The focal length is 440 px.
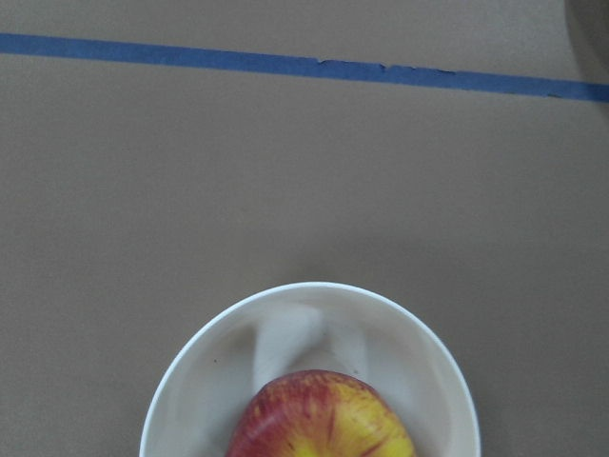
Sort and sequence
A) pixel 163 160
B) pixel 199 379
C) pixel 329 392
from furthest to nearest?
pixel 163 160 → pixel 199 379 → pixel 329 392

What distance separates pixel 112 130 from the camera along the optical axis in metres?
0.204

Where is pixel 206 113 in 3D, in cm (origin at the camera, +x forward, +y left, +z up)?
(20.8, 4.6, 5.5)

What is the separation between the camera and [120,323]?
0.196 m

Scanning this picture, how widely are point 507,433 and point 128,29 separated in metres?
0.258

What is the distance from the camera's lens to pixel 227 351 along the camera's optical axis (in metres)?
0.184

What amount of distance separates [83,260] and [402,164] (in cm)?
15.3

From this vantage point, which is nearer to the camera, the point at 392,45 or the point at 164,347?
the point at 164,347

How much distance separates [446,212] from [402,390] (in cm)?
8.4

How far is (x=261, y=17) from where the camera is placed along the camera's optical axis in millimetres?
214

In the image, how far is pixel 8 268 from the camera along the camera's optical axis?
19.5 centimetres

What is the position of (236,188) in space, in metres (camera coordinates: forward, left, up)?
(0.205, 0.032, 0.020)

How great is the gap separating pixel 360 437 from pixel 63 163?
0.562 ft

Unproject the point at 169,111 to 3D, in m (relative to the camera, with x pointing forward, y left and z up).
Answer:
(0.207, 0.063, 0.056)

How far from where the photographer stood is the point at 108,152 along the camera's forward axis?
203 mm

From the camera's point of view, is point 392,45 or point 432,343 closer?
point 432,343

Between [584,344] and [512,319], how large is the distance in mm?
37

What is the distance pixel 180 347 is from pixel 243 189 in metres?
0.076

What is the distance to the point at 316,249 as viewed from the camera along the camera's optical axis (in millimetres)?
205

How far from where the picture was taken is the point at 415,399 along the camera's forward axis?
0.603 feet

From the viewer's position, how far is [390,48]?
21.7 cm

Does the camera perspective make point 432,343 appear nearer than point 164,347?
Yes

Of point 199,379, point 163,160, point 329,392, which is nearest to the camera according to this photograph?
point 329,392
